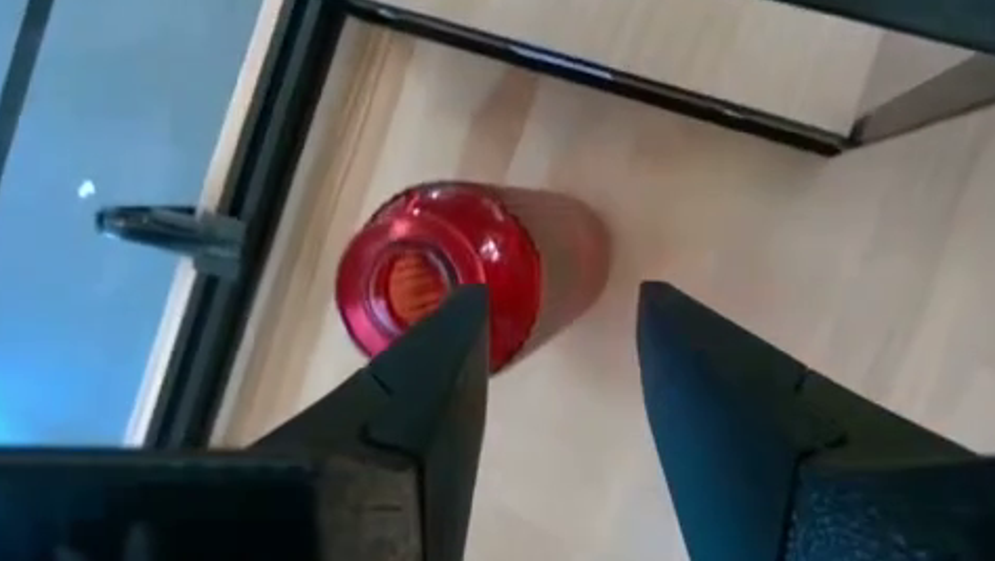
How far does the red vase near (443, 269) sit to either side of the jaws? 2.5 cm left.
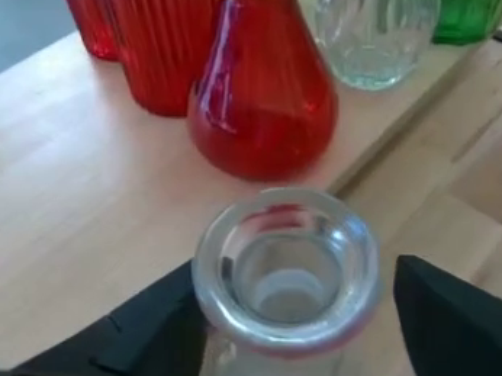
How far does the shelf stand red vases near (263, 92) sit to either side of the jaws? 1.2 cm left.
